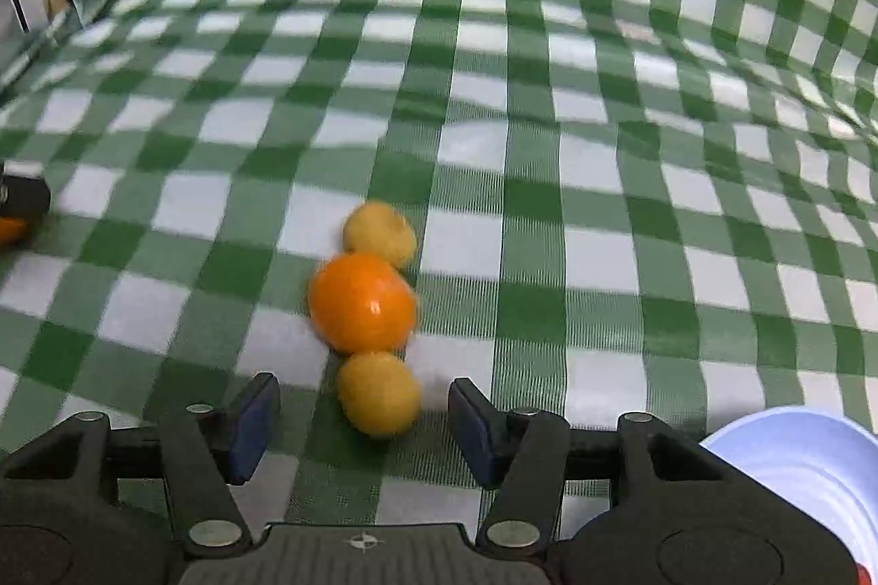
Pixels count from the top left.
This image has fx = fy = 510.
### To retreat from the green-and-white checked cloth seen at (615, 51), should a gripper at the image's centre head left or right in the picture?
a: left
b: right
a

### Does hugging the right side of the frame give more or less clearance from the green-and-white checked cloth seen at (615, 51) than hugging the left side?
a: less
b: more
a

